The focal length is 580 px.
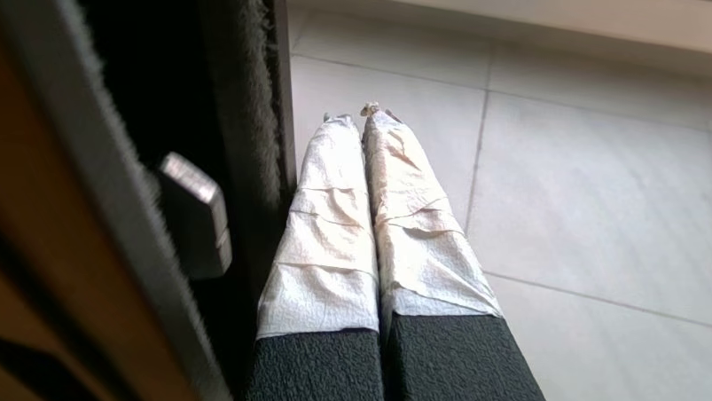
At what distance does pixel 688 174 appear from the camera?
154.1 cm

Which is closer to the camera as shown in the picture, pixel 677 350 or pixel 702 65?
pixel 677 350

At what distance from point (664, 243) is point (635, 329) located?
25.2cm

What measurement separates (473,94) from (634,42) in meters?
0.517

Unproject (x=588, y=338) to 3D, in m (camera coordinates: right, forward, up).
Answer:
(0.485, 1.274, -0.290)

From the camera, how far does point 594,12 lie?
1.688 metres

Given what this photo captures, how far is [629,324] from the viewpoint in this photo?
129.8cm

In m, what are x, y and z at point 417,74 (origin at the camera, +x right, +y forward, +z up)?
(0.175, 1.703, 0.371)

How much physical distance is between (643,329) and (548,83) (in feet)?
2.432

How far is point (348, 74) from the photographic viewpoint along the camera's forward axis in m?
1.691

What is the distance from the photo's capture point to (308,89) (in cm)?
160.6

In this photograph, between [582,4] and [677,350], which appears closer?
[677,350]

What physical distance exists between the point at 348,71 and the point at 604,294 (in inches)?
35.18

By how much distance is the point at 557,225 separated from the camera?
4.691 ft

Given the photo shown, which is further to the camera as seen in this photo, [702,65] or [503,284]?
[702,65]

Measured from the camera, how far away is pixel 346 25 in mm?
1815

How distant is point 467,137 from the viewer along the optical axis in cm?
157.3
